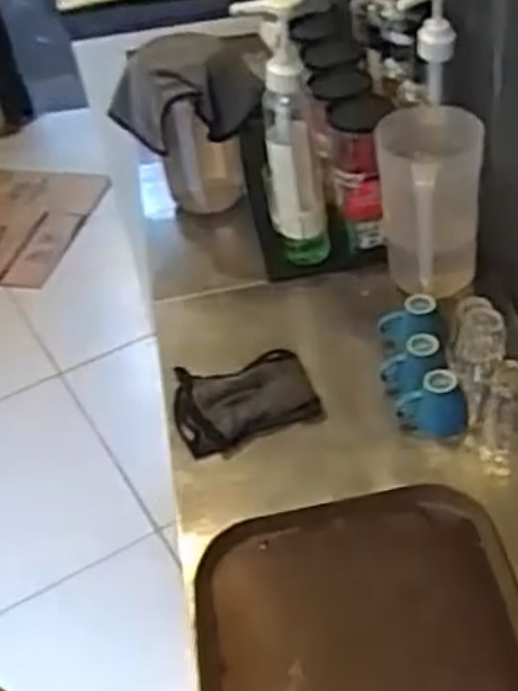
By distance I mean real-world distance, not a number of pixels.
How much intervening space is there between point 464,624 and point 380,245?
1.886ft

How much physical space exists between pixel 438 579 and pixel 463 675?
4.12 inches

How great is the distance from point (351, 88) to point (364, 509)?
674mm

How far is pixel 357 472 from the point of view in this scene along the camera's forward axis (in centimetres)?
100.1

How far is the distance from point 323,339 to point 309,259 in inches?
4.44

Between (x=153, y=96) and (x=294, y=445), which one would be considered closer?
(x=294, y=445)

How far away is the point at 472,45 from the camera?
3.569 ft

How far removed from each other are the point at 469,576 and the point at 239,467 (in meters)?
0.28

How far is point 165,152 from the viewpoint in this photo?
1291 mm

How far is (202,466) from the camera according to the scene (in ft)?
3.26

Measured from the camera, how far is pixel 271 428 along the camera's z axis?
3.361 ft

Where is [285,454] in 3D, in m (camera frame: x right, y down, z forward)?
(0.032, 0.123, 1.008)

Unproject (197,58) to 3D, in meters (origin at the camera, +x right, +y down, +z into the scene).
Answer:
(-0.075, -0.369, 1.208)

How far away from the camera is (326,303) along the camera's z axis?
126.3 cm

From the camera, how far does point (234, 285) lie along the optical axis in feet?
4.08

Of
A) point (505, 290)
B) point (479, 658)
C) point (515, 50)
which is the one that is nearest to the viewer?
point (479, 658)

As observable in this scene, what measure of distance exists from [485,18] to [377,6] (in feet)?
1.07

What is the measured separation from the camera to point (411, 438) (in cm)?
100.2

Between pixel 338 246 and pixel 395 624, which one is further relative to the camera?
pixel 338 246

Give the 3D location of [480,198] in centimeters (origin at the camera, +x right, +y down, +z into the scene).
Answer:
(28.3, -18.7, 112.4)

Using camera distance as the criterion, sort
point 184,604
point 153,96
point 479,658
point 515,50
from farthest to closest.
point 184,604
point 153,96
point 515,50
point 479,658

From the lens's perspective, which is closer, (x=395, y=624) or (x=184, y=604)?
(x=395, y=624)

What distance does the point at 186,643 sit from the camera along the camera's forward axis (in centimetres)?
172.0
